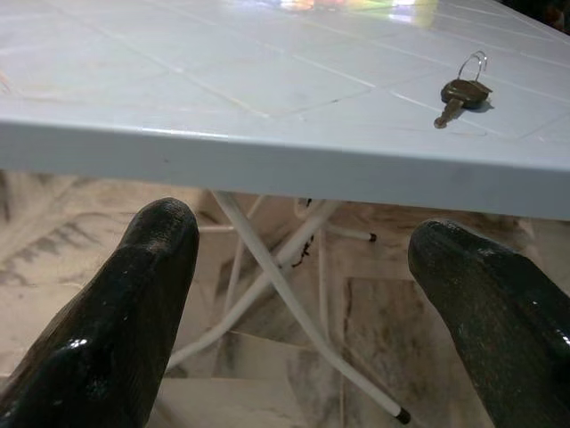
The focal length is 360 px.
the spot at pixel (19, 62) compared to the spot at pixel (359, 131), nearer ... the spot at pixel (359, 131)
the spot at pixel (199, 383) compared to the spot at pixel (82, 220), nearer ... the spot at pixel (199, 383)
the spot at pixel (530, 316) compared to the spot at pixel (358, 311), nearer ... the spot at pixel (530, 316)
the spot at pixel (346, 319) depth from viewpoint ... 94.2 cm
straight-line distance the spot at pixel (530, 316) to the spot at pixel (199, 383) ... 89.4 cm
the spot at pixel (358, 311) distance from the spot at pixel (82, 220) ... 89.6 cm
